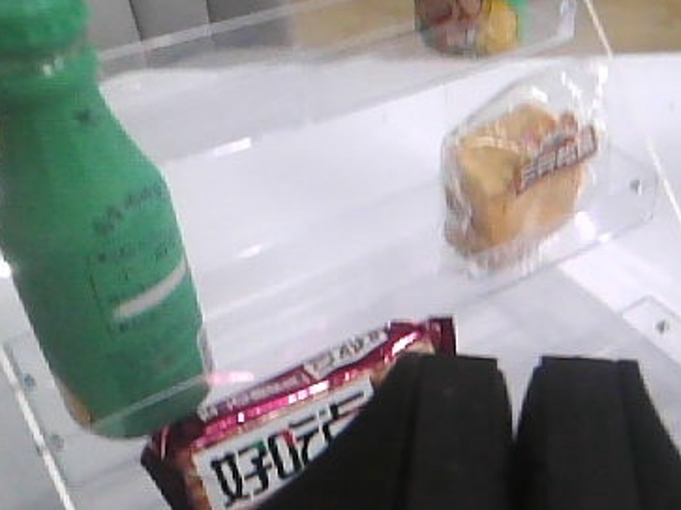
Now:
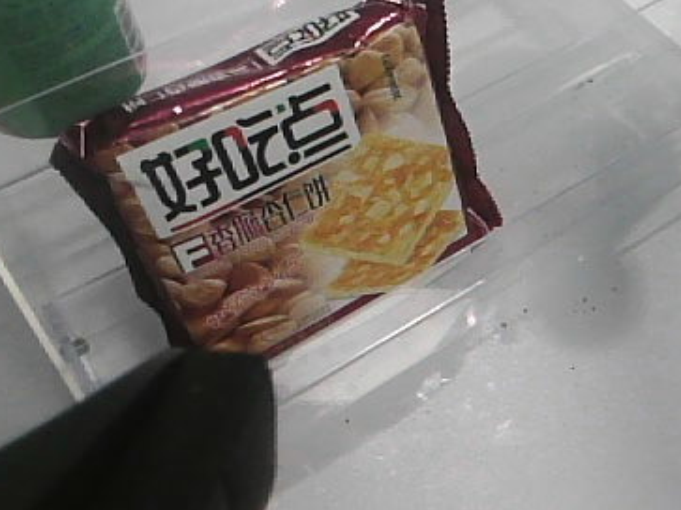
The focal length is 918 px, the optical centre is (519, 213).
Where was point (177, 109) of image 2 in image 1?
[241, 416]
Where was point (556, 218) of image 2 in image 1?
hidden
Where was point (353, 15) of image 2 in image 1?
[382, 336]
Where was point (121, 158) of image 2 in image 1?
[195, 458]
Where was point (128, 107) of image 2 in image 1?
[203, 417]
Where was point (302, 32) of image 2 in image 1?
[342, 350]
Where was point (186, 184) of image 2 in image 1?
[244, 477]
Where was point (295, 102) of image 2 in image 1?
[335, 407]
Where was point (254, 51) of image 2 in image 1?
[303, 367]
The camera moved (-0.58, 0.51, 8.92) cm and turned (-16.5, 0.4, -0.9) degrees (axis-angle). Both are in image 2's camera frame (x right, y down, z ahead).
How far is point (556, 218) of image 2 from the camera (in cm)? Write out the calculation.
Match in image 1: hidden, so can't triangulate
Estimated depth ~ 44.4 cm
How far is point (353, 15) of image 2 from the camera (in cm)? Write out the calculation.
Match in image 1: (382, 336)
Lens distortion: small
With the camera's turn undone = (382, 336) rotated by (16.5, -0.4, 0.9) degrees = (375, 68)
Disparity in y = 68 - 15 = 53 px
Pixels from centre = 68 - 213 = -145 px
Depth = (focal length * move down - pixels from centre * move ahead) / disparity = (918 * 0.51 - (-145) * 8.92) / 53 = (468.18 - (-1293.4)) / 53 = 1761.58 / 53 = 33.2 cm
